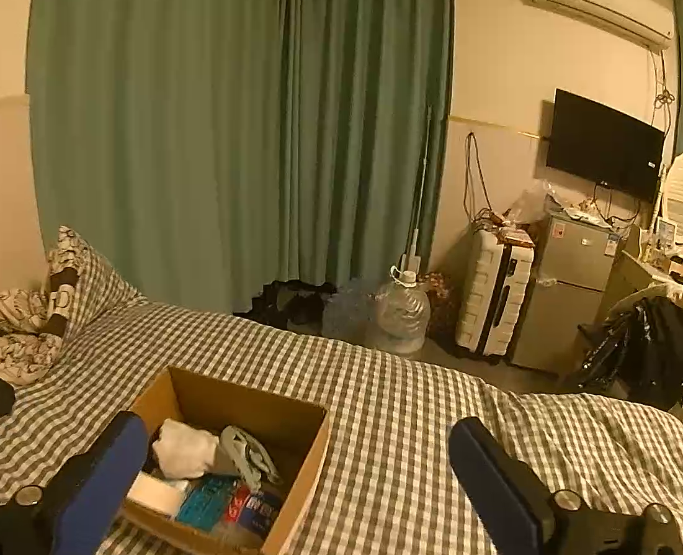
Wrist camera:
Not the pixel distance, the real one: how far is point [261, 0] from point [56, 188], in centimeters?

146.6 centimeters

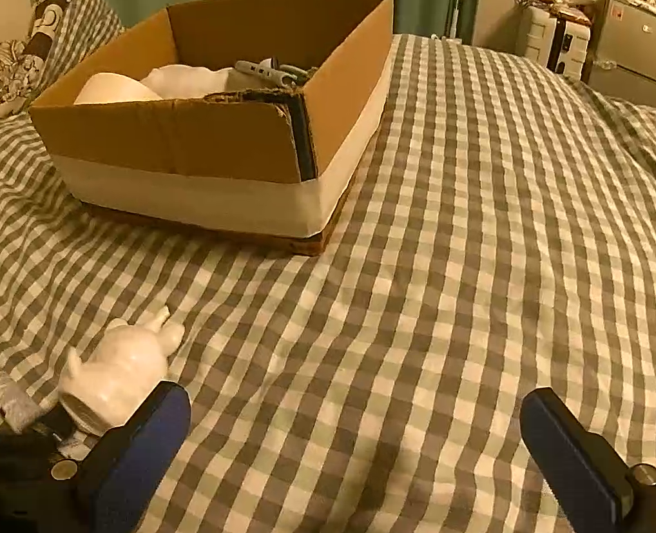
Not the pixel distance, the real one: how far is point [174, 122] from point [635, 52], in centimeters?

183.8 centimeters

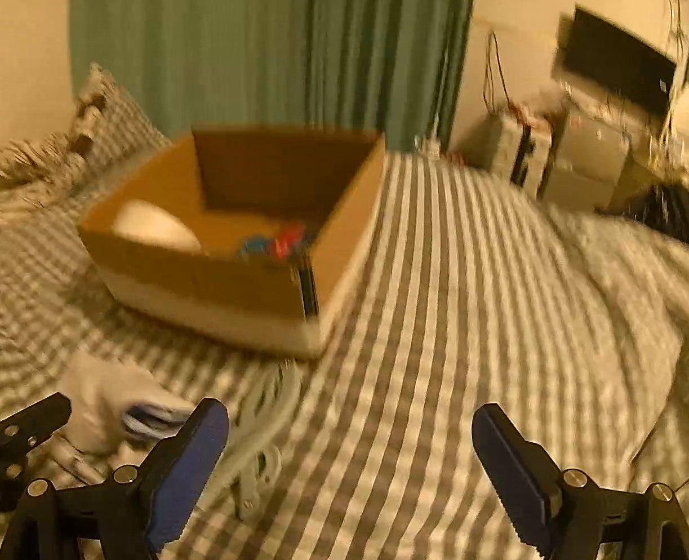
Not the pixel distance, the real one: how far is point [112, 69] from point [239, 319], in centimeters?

97.2 centimeters

